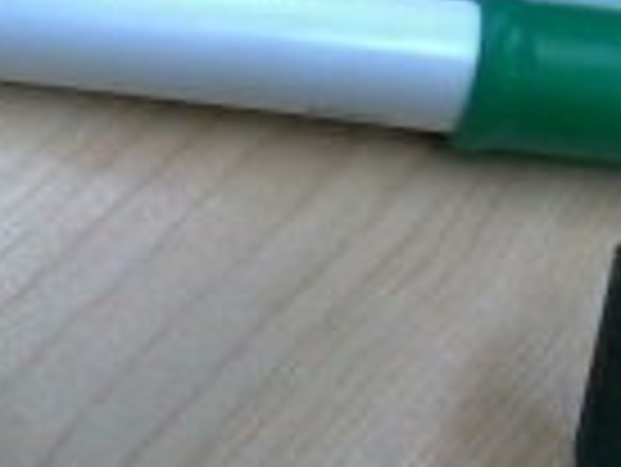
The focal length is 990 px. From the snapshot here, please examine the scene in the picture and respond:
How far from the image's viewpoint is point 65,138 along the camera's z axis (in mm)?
115

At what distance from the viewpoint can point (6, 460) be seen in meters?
0.094

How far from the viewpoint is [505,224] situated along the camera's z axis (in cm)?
11.9

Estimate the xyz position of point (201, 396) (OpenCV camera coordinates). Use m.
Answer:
(-0.012, 0.017, 0.102)

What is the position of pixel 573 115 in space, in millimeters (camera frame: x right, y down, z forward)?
(27, -12, 112)

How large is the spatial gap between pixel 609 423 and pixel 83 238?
0.186ft

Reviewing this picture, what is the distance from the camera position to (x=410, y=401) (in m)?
0.105

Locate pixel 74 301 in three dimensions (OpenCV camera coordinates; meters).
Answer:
(-0.026, 0.007, 0.104)

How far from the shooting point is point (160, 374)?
0.102 metres

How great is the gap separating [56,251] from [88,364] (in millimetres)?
14

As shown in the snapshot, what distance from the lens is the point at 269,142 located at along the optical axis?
11.9 centimetres

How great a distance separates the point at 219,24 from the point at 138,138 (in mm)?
17

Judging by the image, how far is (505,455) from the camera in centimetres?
10.4

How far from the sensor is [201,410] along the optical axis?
0.101 metres

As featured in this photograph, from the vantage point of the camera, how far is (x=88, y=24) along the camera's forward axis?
4.22 inches
